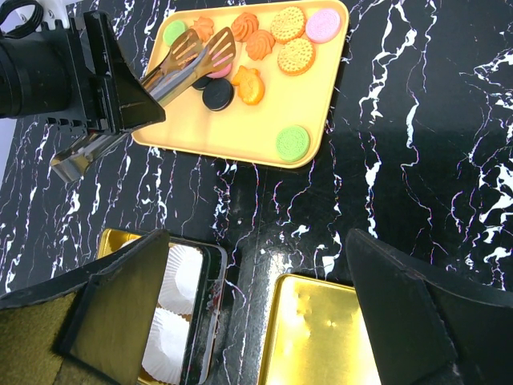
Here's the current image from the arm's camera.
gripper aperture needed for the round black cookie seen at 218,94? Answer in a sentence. The real width of the round black cookie seen at 218,94 is roughly 5 centimeters.
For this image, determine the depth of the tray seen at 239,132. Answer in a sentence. The distance from the camera to the tray seen at 239,132 is 42 centimeters.
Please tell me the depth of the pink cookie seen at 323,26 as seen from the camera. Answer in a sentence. The distance between the lens and the pink cookie seen at 323,26 is 39 centimeters.
